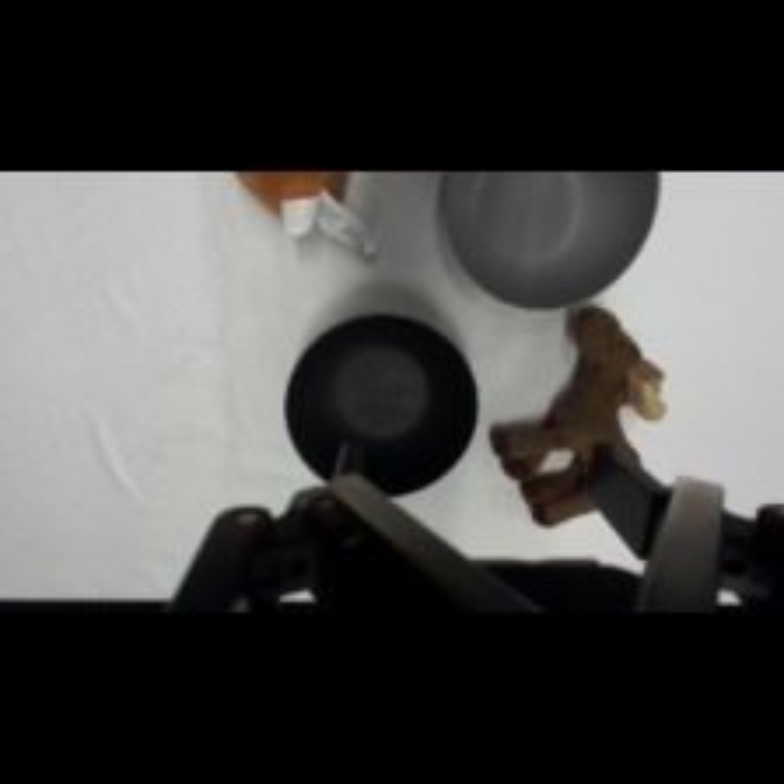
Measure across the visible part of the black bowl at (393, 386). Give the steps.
Real size ~ 17.5 cm
Edge pixels: (293, 383), (474, 424)
Apparent size = sqrt((474 - 293)**2 + (424 - 383)**2) = 186 px
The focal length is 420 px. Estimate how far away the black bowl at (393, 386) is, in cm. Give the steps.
Depth = focal length * real size / apparent size = 420 * 17.5 / 186 = 39.5 cm
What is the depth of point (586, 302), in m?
0.43
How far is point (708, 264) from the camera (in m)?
0.43
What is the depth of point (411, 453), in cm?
44.3
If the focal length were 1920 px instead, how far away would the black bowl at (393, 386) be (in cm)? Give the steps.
Depth = focal length * real size / apparent size = 1920 * 17.5 / 186 = 180.6 cm
